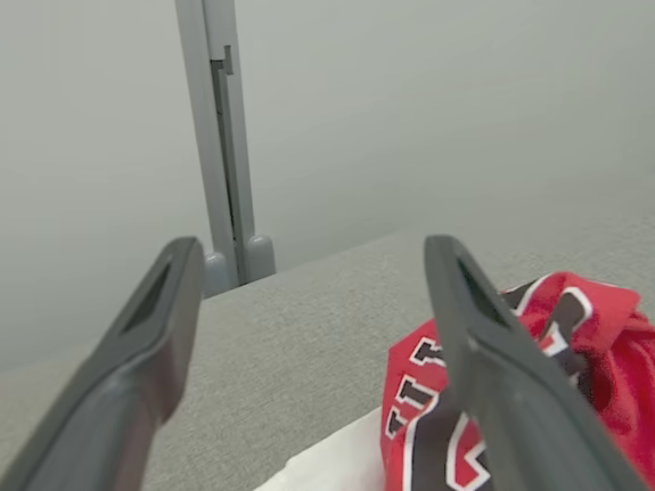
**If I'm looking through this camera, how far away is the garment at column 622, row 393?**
Roughly 18.2 cm from the viewpoint.

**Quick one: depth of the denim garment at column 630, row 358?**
I don't see any denim garment in this image.

